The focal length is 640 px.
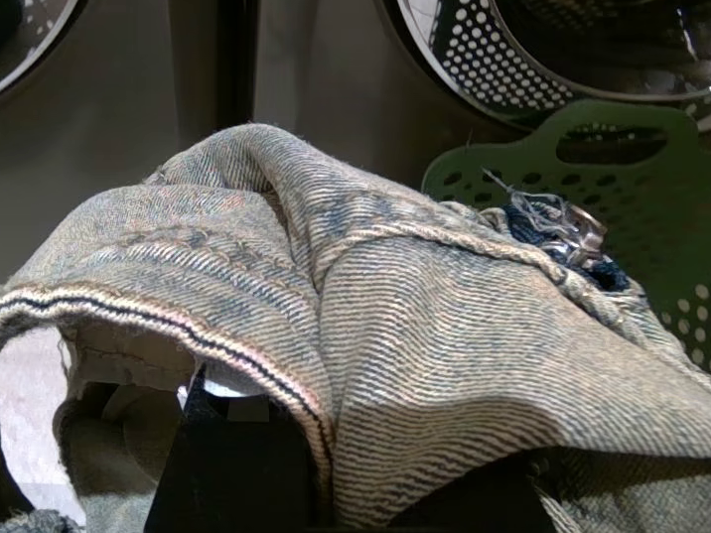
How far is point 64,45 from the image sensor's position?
1.592 ft

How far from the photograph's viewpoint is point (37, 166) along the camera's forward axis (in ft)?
1.94

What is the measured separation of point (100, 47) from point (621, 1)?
1.341 ft

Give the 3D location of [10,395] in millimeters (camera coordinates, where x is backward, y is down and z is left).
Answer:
(-701, 150, 396)

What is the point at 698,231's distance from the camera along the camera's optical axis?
73.0 centimetres

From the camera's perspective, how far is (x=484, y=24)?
0.51 metres

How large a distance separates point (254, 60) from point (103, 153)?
0.17m

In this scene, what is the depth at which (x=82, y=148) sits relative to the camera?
58.5cm

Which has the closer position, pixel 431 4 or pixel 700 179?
pixel 431 4

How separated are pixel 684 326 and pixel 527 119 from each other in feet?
1.10

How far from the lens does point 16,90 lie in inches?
19.93

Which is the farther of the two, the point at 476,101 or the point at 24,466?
the point at 24,466

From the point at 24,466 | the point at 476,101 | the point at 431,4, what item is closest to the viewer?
the point at 431,4

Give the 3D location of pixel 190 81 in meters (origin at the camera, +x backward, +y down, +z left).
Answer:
(-0.566, -0.166, 0.149)

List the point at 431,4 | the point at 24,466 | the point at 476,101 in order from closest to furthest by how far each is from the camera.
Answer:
1. the point at 431,4
2. the point at 476,101
3. the point at 24,466

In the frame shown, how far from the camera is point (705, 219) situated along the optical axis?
71.7 cm

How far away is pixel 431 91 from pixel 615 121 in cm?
16.2

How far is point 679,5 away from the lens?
1.769ft

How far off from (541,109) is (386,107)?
13.3 centimetres

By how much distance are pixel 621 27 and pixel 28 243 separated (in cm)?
61.6

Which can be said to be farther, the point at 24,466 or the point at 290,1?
the point at 24,466

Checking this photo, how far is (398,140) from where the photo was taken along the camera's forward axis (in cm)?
62.3

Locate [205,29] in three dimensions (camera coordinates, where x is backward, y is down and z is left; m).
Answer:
(-0.532, -0.201, 0.128)
